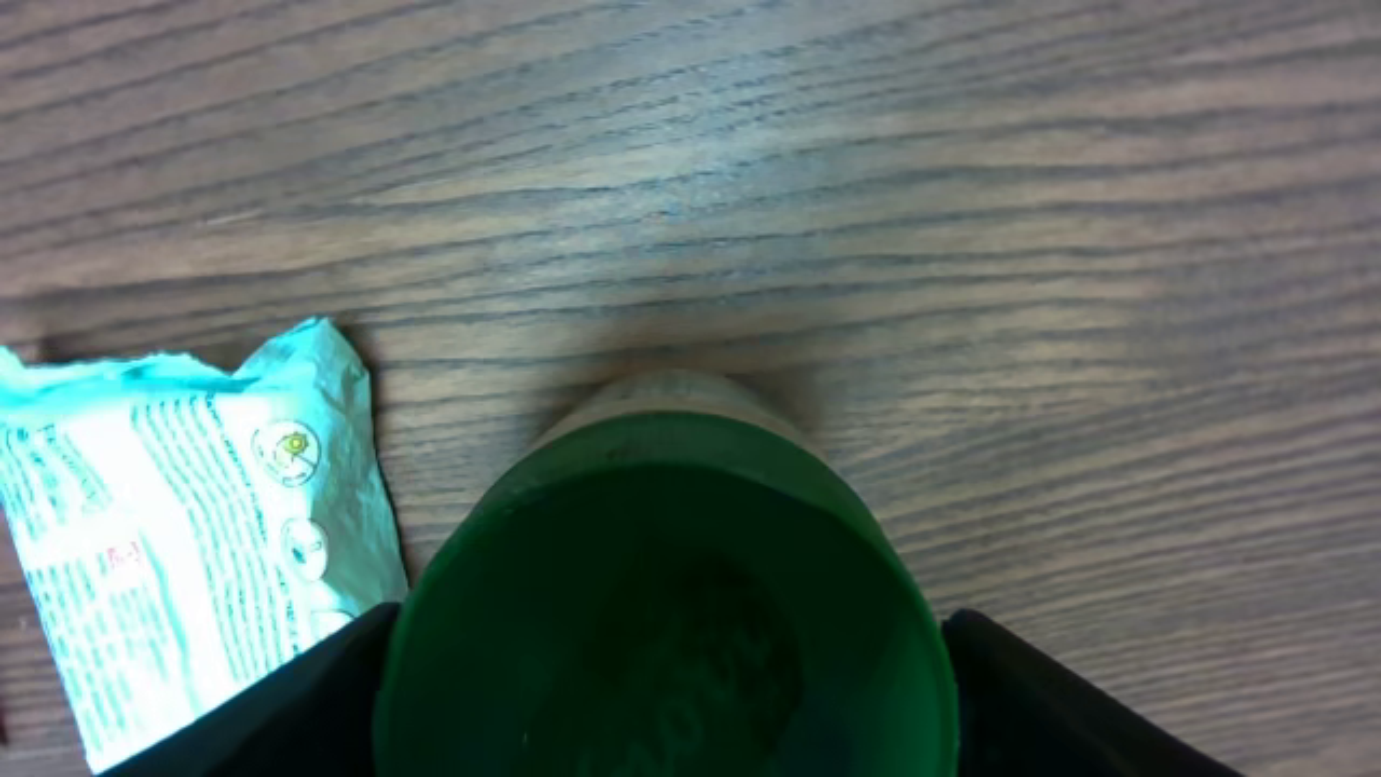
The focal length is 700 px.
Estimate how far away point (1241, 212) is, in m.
0.151
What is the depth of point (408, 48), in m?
0.148
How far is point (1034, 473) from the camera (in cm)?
15.8
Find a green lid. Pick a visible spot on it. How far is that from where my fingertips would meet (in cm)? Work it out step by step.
Where the fingertips would meet: pixel (682, 643), depth ≈ 9.5 cm
Green lid: pixel (663, 622), depth ≈ 7.2 cm
Forward = object depth − fingertip depth = 7.2 − 9.5 = -2.3 cm
Right of the fingertips ≈ -0.2 cm
Down from the fingertips ≈ -1.0 cm
Total distance = √(forward² + right² + down²) = √((-2.3)² + (-0.2)² + (-1.0)²) = 2.5 cm
